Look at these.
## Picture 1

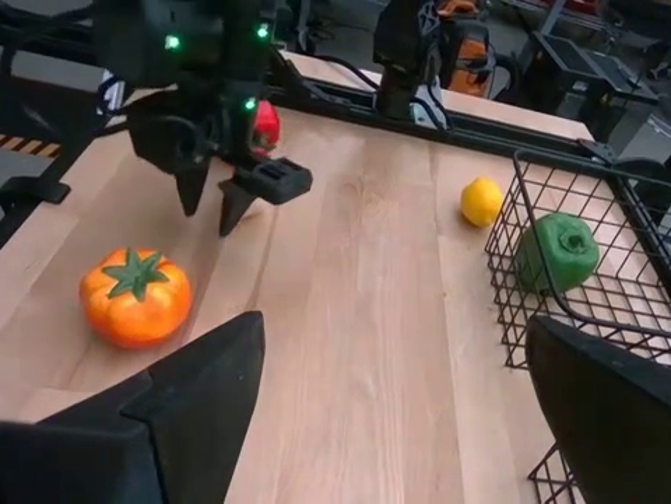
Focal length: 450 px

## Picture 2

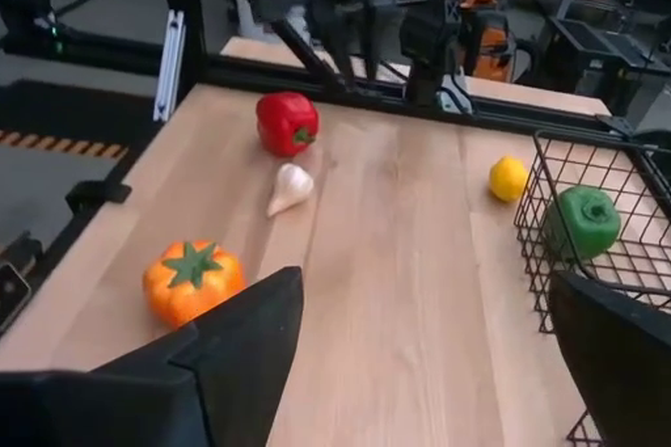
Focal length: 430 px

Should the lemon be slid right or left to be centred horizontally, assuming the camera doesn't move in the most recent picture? left
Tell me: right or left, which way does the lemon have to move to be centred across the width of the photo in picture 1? left
